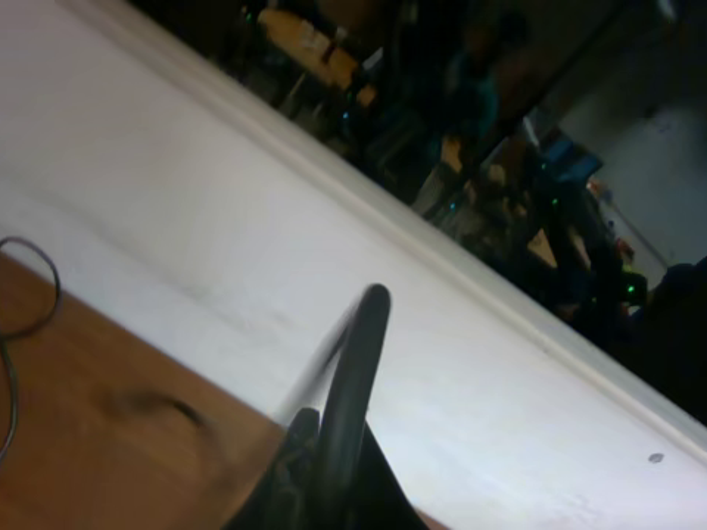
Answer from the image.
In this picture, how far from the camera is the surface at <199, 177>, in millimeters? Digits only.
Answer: 574
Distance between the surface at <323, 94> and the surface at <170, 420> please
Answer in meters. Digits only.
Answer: 2.125
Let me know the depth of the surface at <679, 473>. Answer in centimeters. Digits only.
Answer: 68.2
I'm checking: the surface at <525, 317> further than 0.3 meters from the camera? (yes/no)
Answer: yes
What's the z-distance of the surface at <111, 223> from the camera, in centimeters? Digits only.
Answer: 62.2
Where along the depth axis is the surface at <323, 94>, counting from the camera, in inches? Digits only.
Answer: 97.0
